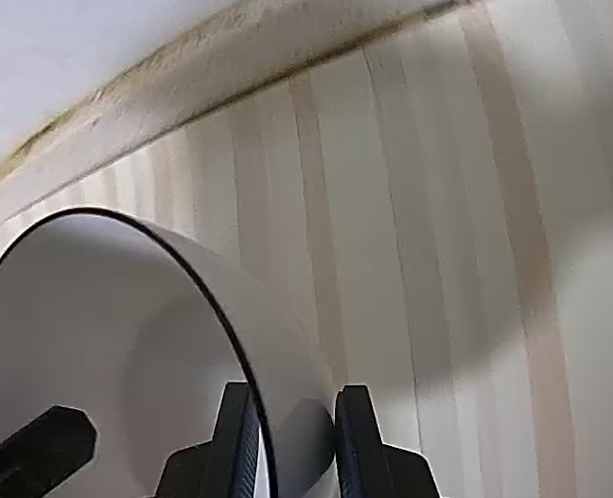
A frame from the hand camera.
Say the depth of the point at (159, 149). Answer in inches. 11.5
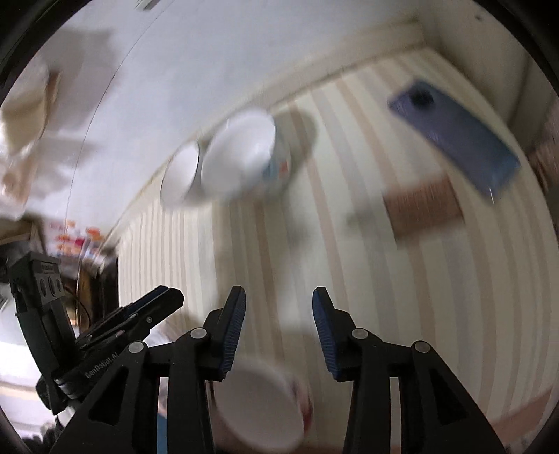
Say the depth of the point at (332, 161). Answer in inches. 8.7
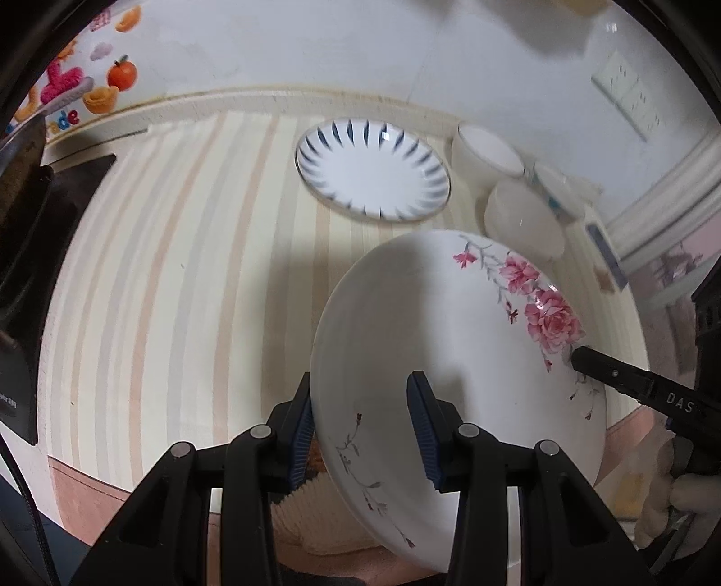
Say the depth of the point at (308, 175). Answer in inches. 10.4
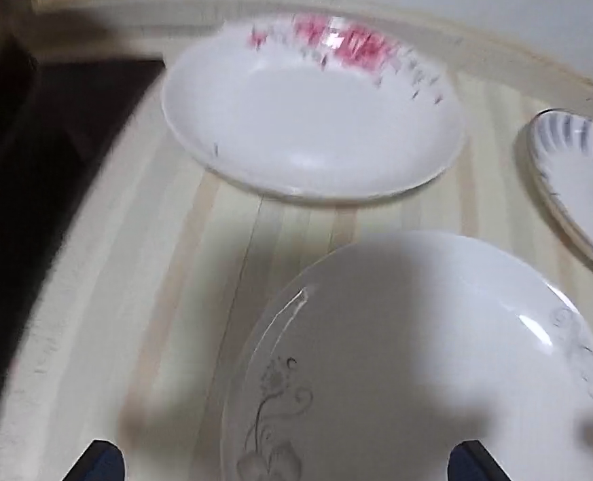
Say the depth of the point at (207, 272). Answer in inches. 8.6
